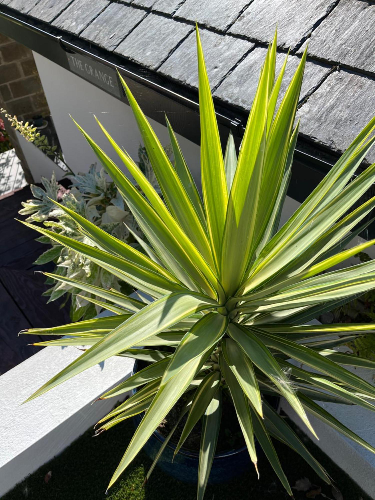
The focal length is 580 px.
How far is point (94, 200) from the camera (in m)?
2.638
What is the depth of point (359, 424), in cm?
200.6
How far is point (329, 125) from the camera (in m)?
1.704
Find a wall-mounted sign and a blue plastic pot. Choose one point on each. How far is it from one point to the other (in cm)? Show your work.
Wall-mounted sign: at (95, 73), depth ≈ 238.5 cm
Blue plastic pot: at (191, 459), depth ≈ 187.7 cm
Gap in the image plane ≈ 146.9 cm
Depth gap = 238.5 − 187.7 = 50.8 cm
Distance = √(gap in the image plane² + depth gap²) = √(146.9² + 50.8²) = 155.4 cm
